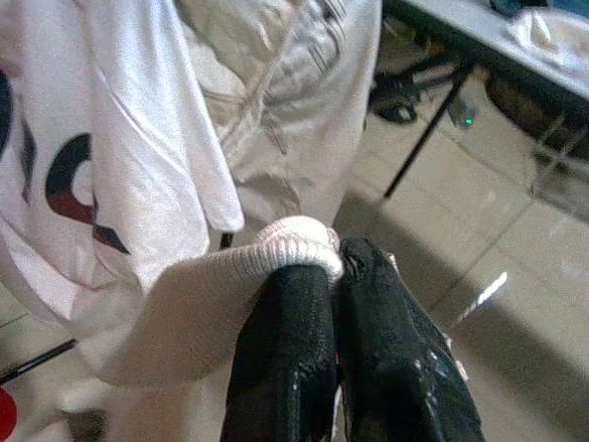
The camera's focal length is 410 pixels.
### is the camera less than 0.2 meters away from the spot at 376,15
No.

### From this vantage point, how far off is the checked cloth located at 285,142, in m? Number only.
Not in frame.

### How far does the camera sit from the cloth located at 213,295, in m? Number only.
0.086

